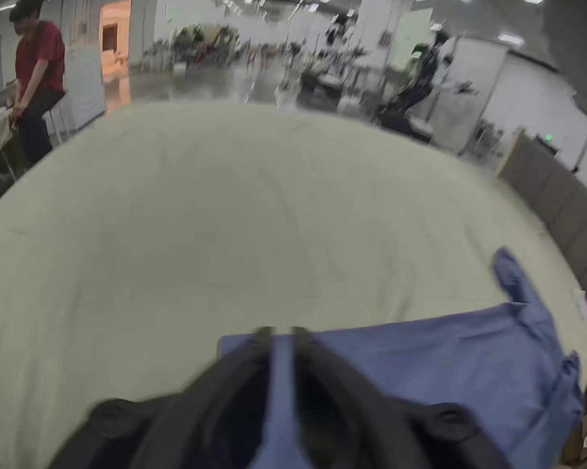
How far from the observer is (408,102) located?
2.074 meters

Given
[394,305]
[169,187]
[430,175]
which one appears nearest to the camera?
[394,305]

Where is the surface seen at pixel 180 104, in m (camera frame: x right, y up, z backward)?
(-0.353, 0.415, -0.582)

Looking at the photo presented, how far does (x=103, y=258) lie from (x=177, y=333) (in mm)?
127

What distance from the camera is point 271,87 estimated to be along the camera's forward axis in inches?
124.51

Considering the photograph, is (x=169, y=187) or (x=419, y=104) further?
(x=419, y=104)

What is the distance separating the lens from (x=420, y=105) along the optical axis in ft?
9.754

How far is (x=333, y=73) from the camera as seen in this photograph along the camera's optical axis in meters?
3.261

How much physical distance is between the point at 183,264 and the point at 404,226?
0.324 m

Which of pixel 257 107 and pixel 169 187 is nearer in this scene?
pixel 169 187

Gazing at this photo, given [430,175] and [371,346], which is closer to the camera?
[371,346]

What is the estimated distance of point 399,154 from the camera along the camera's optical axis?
61.2 centimetres

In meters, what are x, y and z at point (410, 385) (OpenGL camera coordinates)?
(0.102, -0.130, -0.151)

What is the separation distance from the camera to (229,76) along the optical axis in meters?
3.448

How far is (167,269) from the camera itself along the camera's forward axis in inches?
8.10

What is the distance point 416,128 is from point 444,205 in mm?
2233

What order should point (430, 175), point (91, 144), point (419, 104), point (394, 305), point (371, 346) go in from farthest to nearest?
point (419, 104), point (430, 175), point (91, 144), point (394, 305), point (371, 346)

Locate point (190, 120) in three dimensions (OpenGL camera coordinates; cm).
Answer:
(-25.9, 29.2, -49.2)

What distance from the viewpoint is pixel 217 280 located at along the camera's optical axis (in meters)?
0.211

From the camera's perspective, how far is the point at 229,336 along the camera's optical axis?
0.577 feet

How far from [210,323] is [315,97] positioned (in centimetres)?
374.9

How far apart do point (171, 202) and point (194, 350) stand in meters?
0.199

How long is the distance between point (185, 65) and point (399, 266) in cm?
606.8
